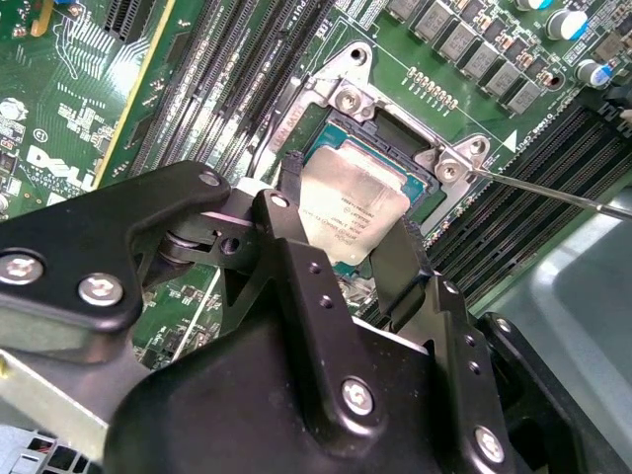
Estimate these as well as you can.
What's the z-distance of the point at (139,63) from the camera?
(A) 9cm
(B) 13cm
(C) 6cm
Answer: B
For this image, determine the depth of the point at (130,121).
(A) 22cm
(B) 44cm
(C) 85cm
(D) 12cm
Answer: D
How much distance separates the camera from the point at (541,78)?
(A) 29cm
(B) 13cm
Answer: B
